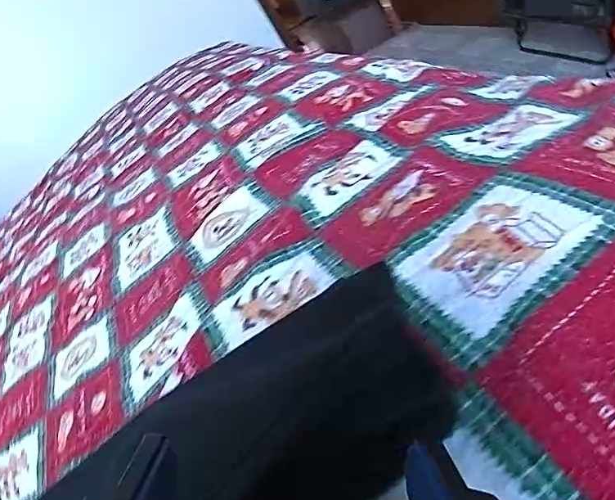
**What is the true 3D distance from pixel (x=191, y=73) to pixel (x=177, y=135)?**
about 411 mm

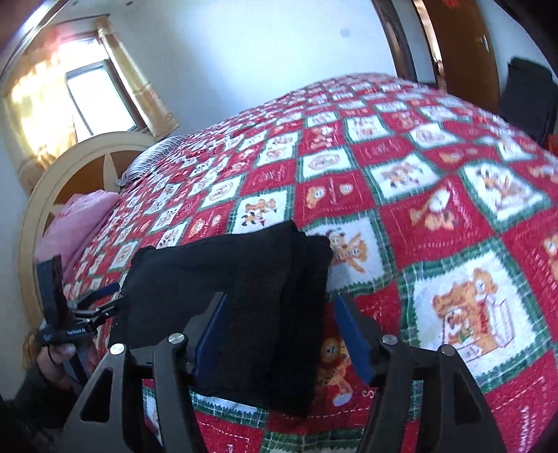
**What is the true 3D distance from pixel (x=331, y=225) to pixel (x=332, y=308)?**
about 90 mm

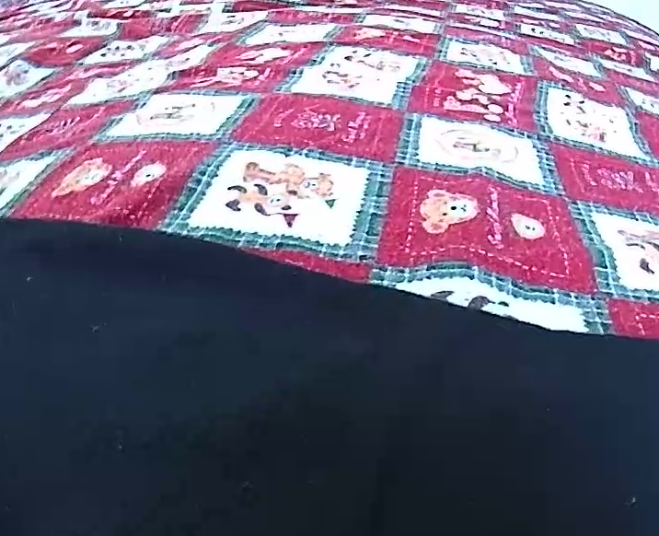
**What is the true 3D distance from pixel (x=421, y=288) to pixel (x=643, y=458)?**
about 103 mm

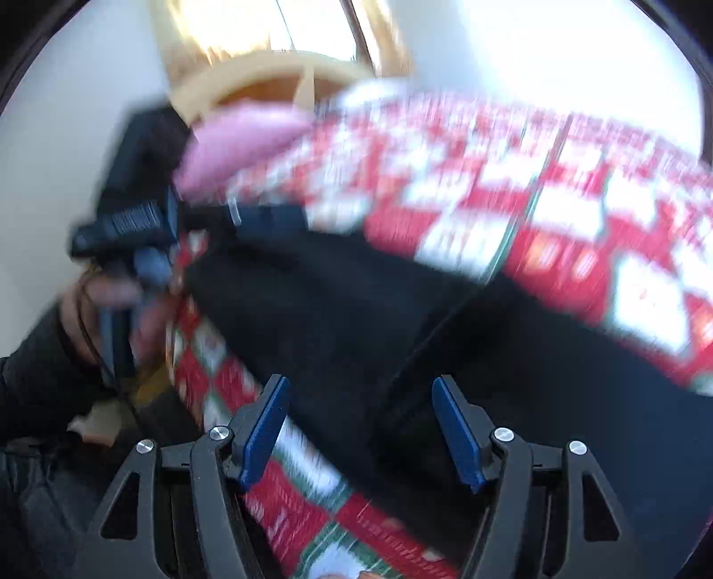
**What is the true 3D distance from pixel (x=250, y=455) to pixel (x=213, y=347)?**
about 217 mm

